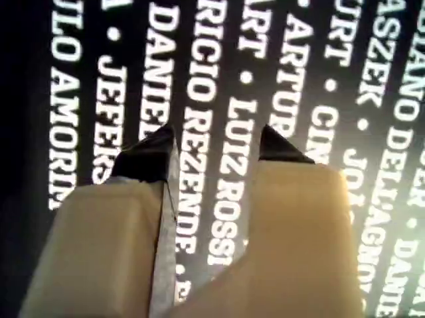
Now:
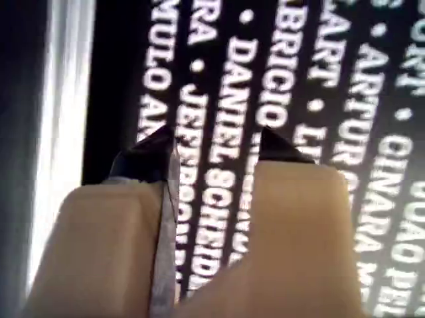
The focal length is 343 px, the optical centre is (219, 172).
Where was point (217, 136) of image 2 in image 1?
[142, 113]
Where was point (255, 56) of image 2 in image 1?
[180, 22]
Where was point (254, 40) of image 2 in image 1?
[177, 4]
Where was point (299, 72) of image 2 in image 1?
[228, 41]
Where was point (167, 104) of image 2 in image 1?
[82, 77]
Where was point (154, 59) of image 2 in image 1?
[61, 24]
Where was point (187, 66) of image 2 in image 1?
[103, 33]
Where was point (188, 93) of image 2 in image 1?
[106, 64]
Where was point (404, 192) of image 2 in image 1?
[332, 161]
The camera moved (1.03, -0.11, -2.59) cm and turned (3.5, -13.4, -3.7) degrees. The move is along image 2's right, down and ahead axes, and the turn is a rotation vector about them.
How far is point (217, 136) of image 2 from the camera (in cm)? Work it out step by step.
Same point in image 1: (142, 113)
Lens distortion: small
With the camera's turn undone = (142, 113) rotated by (-3.5, 13.4, 3.7) degrees = (227, 133)
Parallax in x = 227 - 217 = 10 px
Pixels from centre = 227 - 219 = 8 px
Depth = (focal length * move right - pixels from centre * move ahead) / parallax = (343 * 1.03 - 8 * (-2.59)) / 10 = (353.29 - (-20.72)) / 10 = 374.01 / 10 = 37.4 cm
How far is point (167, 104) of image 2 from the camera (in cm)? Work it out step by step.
Same point in image 1: (82, 77)
Lens distortion: small
With the camera's turn undone = (82, 77) rotated by (-3.5, 13.4, 3.7) degrees = (175, 99)
Parallax in x = 175 - 167 = 8 px, too small to triangulate
Depth: about 38.6 cm
